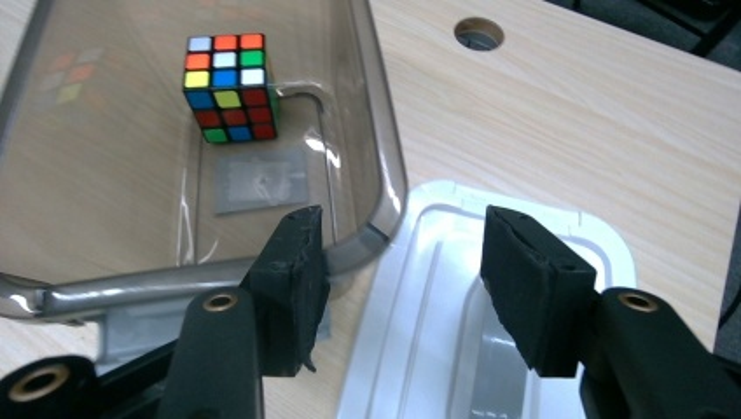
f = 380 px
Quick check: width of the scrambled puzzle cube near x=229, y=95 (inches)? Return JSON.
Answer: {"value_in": 2.2}
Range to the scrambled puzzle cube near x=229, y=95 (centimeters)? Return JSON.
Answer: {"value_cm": 26.0}
